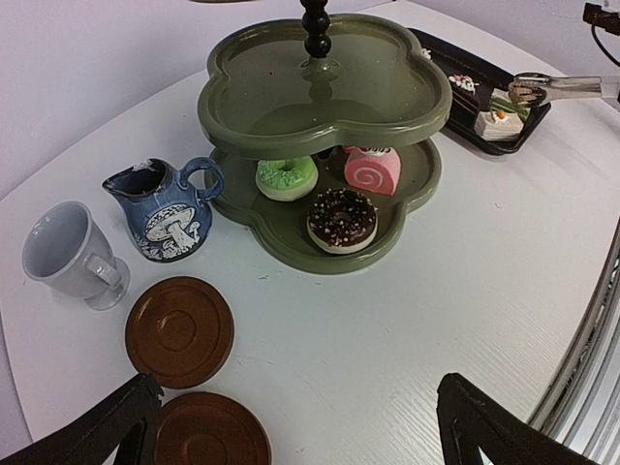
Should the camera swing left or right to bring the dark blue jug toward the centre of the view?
left
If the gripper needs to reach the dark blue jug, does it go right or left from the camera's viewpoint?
left
